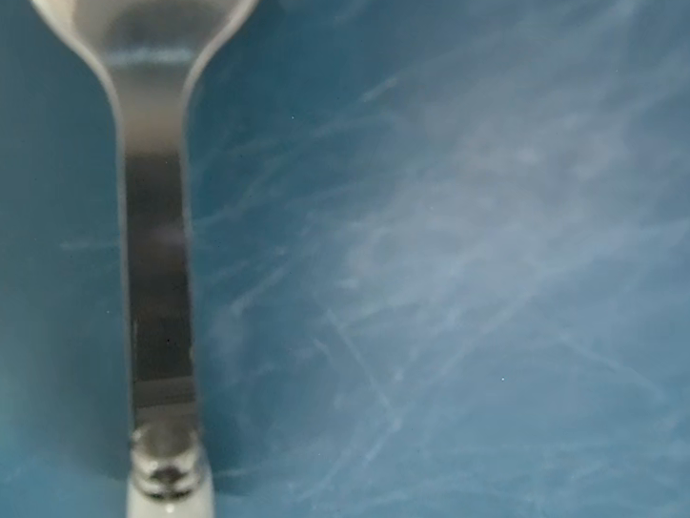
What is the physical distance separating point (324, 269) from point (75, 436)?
4.9 cm

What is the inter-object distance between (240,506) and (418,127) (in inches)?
2.72

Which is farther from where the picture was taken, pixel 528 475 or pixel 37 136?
pixel 528 475

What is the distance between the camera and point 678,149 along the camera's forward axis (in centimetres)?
7.3

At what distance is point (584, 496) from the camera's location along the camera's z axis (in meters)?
0.11

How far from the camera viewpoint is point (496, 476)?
0.349ft

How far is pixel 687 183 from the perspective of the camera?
0.248ft

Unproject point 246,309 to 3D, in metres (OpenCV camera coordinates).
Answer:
(-0.013, 0.006, 0.080)

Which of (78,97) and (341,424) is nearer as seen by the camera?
(78,97)

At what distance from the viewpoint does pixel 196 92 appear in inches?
2.42

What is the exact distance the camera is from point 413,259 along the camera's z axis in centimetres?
7.8

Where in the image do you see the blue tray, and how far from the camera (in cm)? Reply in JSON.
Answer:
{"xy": [653, 144], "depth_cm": 7.2}

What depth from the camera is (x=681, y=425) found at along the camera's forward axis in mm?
102

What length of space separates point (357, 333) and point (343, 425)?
0.02 meters

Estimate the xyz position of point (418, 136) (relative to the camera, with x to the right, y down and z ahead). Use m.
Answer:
(0.007, -0.012, 0.068)

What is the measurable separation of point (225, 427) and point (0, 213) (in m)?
0.04

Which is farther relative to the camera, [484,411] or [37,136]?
[484,411]

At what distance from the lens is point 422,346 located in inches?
3.43
